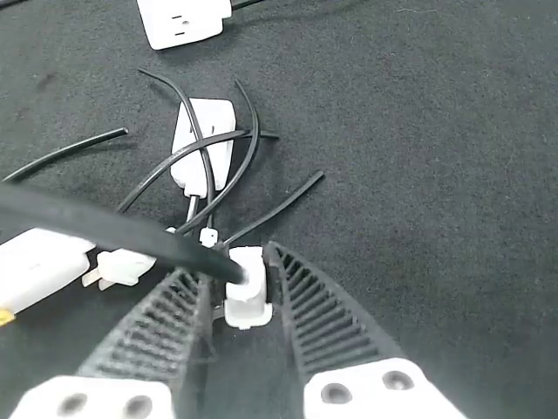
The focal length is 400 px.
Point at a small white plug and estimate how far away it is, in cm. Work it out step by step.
Position in the image: (243, 297)
Edge pixels: (226, 288), (266, 288)
Apparent span = 266 - 226 = 40 px
True span ~ 1.2 cm
Depth = focal length * true span / apparent span = 400 * 1.2 / 40 = 12.0 cm
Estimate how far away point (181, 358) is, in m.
0.084
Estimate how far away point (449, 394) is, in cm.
18.5
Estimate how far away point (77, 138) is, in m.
0.244
